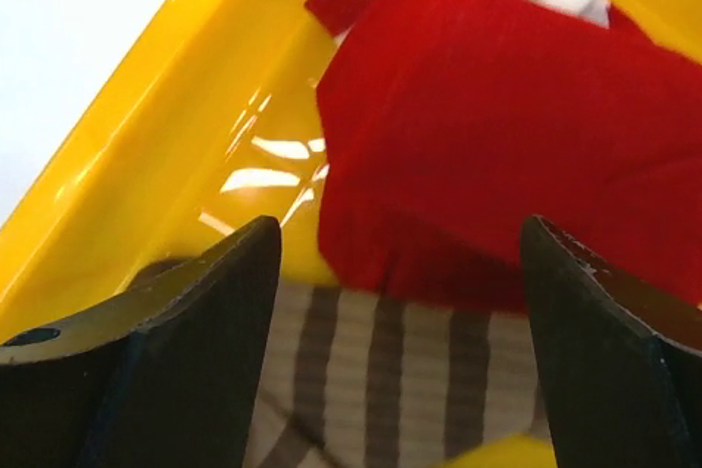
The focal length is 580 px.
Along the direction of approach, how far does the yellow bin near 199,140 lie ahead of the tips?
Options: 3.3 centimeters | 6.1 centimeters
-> 3.3 centimeters
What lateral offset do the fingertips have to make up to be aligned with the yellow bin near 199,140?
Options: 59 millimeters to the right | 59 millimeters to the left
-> 59 millimeters to the left
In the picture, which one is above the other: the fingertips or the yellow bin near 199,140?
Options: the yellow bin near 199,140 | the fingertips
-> the yellow bin near 199,140
